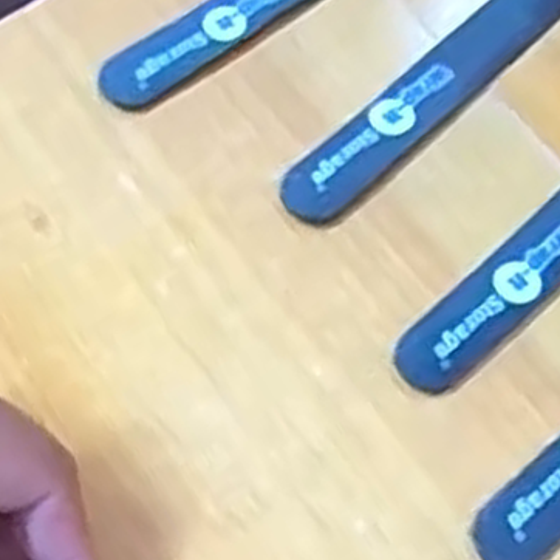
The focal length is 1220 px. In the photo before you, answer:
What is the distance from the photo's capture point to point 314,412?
1.065ft

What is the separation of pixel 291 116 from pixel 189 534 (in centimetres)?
12.8

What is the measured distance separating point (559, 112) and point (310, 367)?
11.1 centimetres

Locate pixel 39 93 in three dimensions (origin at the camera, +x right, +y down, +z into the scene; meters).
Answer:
(-0.070, -0.054, 0.357)

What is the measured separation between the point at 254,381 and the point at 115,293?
4.6cm

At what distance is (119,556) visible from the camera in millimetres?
302

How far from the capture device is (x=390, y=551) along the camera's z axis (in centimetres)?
30.8

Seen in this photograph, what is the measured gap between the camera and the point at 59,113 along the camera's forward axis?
1.165ft

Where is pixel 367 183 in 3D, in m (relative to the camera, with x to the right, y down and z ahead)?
(0.025, -0.027, 0.354)

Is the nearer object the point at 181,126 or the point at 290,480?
the point at 290,480

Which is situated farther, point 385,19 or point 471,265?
point 385,19

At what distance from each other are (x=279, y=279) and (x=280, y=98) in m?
0.06

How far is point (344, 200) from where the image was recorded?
0.35 m

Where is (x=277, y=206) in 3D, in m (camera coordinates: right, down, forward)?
(-0.001, -0.021, 0.350)

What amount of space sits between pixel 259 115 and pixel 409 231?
2.23 inches

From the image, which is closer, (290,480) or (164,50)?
(290,480)

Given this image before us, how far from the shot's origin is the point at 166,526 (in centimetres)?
30.7

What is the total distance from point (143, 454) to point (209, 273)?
0.06 metres

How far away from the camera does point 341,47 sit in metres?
0.38

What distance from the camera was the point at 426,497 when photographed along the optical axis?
315 mm

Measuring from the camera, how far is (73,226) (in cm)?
34.4
